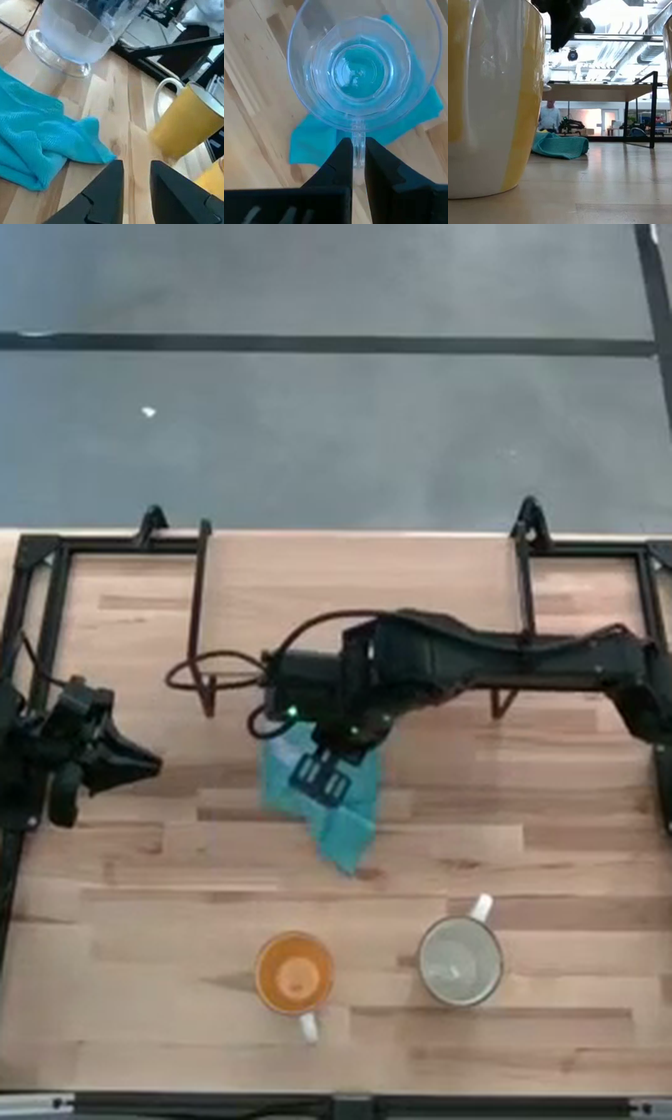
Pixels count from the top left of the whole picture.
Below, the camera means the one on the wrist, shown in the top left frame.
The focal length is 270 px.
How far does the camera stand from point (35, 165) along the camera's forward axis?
264 mm

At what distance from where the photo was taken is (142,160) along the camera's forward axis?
420mm

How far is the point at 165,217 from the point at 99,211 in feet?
0.10

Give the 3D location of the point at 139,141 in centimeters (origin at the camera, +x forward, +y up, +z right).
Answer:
(46.1, -5.1, 4.8)

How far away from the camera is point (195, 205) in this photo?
6.7 centimetres

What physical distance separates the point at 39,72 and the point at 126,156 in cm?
19.5

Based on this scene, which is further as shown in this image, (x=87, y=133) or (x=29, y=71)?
(x=29, y=71)

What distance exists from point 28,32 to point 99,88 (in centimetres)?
17.4

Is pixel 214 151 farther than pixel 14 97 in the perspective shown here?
Yes

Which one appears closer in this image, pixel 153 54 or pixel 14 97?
pixel 14 97

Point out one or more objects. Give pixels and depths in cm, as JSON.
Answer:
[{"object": "cloth", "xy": [8, 133], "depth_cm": 26.9}]

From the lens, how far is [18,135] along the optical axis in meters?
0.27

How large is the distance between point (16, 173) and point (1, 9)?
39.6 cm

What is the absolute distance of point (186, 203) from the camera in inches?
2.67

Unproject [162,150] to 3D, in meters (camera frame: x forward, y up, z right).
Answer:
(0.486, -0.071, 0.093)

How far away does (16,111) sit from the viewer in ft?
1.00

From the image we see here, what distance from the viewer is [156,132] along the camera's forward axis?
1.631 feet

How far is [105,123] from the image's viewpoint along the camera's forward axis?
44.1 cm
